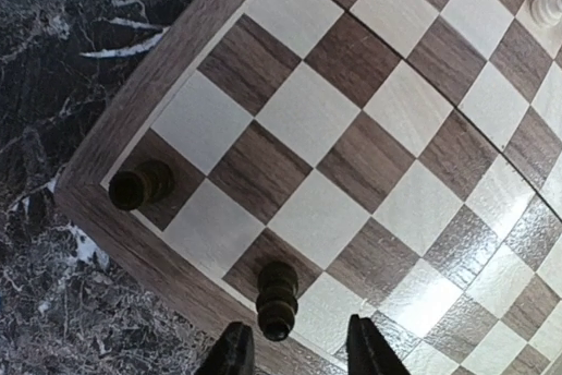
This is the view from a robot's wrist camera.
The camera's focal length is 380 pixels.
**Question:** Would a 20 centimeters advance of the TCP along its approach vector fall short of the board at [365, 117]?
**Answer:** no

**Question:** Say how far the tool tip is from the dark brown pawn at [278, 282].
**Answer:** 40 millimeters away.

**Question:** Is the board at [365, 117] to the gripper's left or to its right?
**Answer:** Hmm, right.

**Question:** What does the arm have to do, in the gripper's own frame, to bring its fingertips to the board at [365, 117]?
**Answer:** Go 26 millimeters to the right, 34 millimeters up and 76 millimeters forward.

